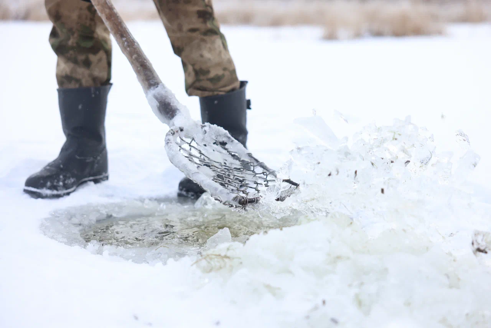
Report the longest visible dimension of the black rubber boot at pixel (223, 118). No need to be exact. 0.5 meters end to end.
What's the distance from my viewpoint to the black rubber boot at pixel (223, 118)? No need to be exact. 2.5 meters.
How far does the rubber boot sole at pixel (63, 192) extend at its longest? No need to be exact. It comes to about 0.3 meters.
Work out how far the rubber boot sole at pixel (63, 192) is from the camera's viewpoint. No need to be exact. That's 2.6 meters.
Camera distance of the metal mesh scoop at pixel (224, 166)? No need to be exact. I'd say 2.2 meters.
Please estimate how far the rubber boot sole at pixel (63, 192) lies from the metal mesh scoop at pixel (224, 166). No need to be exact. My estimate is 0.7 meters.
